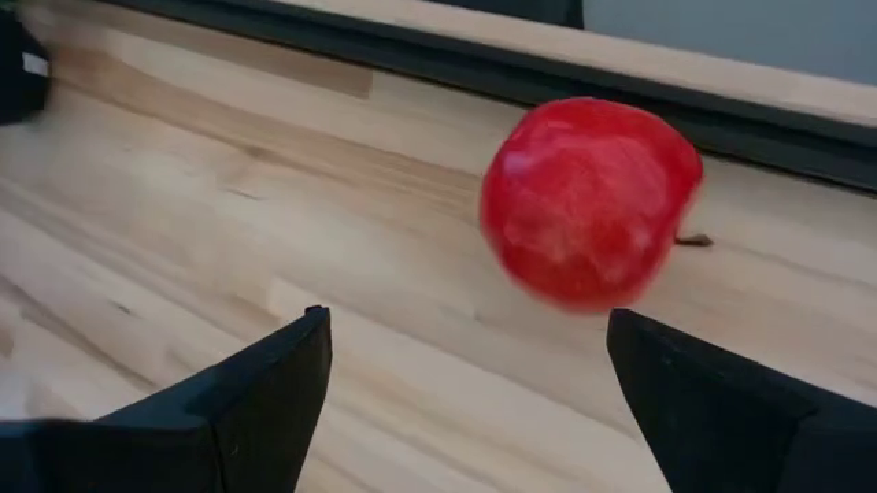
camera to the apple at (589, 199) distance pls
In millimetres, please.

138 millimetres

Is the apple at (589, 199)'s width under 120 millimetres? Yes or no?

Yes

